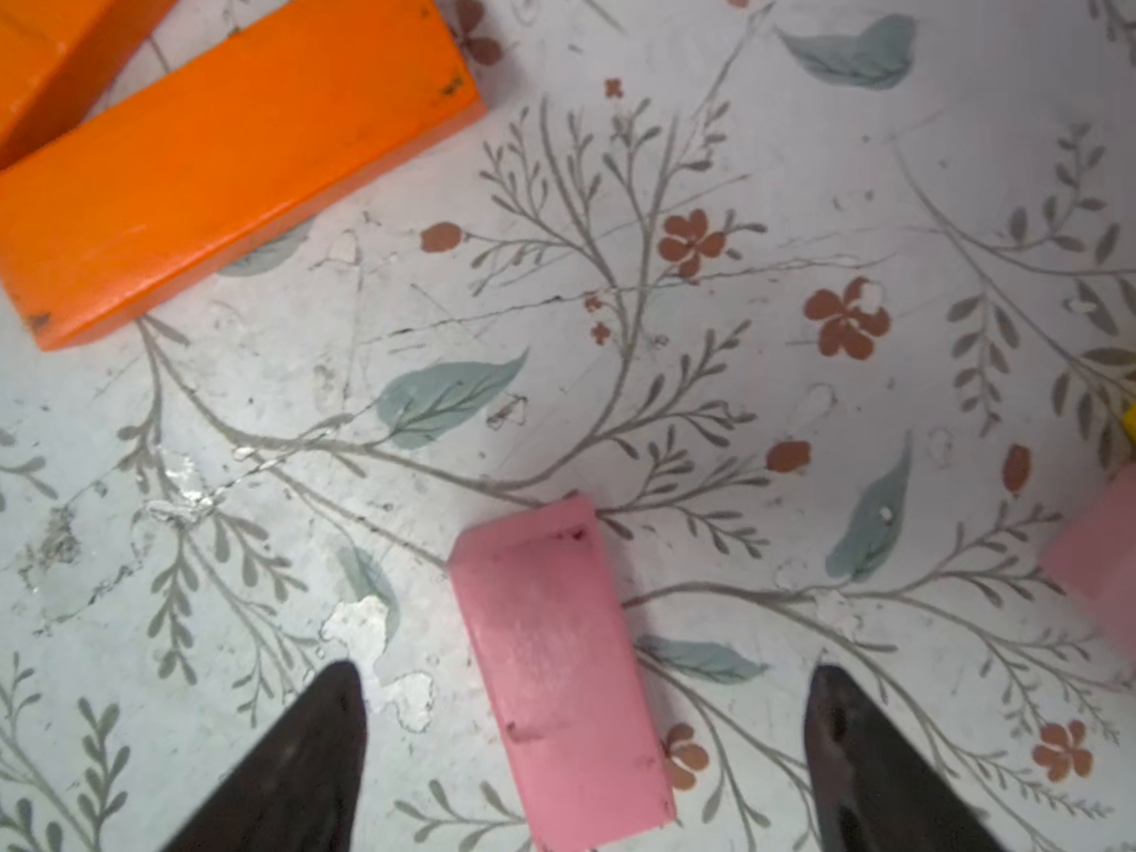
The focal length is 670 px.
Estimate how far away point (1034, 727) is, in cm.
14.9
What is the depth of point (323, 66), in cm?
11.7
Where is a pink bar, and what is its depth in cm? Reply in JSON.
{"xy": [563, 671], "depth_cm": 12.8}
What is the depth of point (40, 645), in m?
0.139
